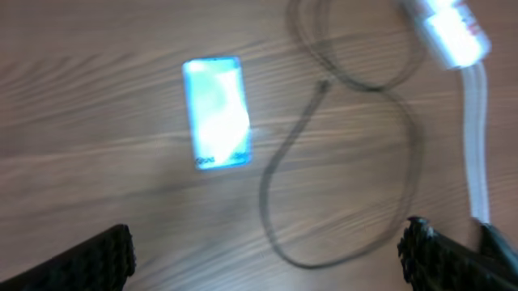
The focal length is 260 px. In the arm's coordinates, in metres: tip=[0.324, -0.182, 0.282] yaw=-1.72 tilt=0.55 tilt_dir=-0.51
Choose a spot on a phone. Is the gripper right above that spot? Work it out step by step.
Phone: pixel (213, 76)
Spot straight below the gripper: (215, 180)
Offset right in the picture: about -0.007 m
Offset up in the picture: about 0.150 m
Picture right, in the arm's axes = (cos(yaw), sin(yaw)) = (cos(-1.72), sin(-1.72)) = (-0.149, -0.989)
Picture up, in the arm's axes = (-sin(yaw), cos(yaw)) = (0.989, -0.149)
Move = offset right * picture right + offset up * picture up = -0.007 * (-0.149, -0.989) + 0.150 * (0.989, -0.149) = (0.149, -0.015) m
New position = tip + move = (0.324, -0.182) + (0.149, -0.015) = (0.473, -0.197) m
Distance to move = sqrt(0.149^2 + (-0.015)^2) = 0.150 m
Lined up (within 0.02 m)? 0.150 >= 0.02, so no
